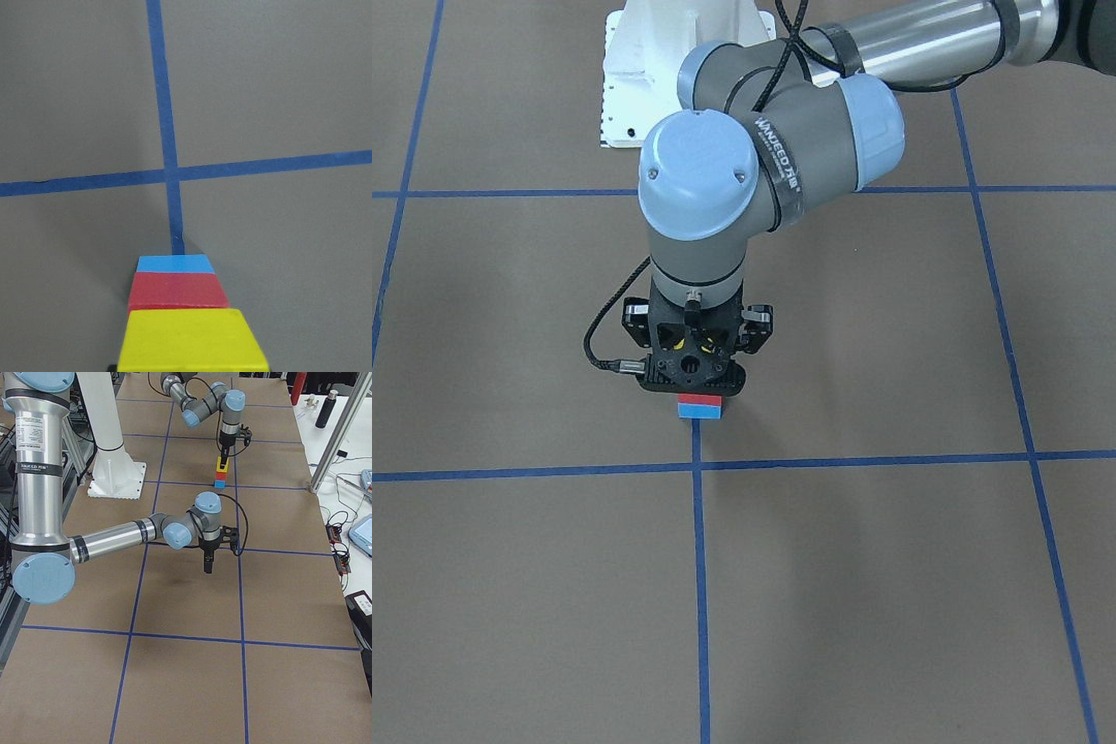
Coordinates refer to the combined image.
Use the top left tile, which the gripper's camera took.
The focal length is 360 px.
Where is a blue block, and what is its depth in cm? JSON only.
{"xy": [177, 265], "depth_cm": 24.5}
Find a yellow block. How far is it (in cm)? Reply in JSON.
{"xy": [189, 341], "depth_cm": 14.6}
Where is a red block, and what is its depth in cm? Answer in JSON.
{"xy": [178, 291], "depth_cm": 20.1}
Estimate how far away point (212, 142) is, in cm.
26.6
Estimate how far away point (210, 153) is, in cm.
26.6
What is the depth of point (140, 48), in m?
0.259
